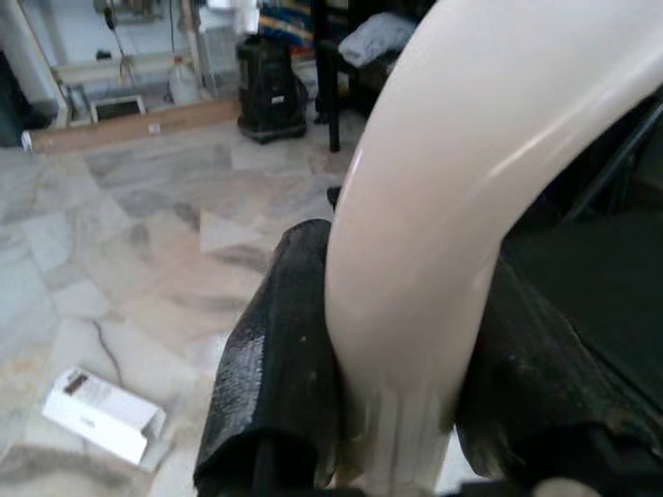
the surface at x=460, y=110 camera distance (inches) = 2.4
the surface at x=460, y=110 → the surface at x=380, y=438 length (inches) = 2.0
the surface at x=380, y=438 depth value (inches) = 2.6
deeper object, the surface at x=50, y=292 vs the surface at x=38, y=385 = surface at x=50, y=292
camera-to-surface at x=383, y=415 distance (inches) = 2.5
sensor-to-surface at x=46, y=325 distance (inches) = 40.5
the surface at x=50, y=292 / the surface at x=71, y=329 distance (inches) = 7.3
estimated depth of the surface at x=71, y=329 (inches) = 39.9
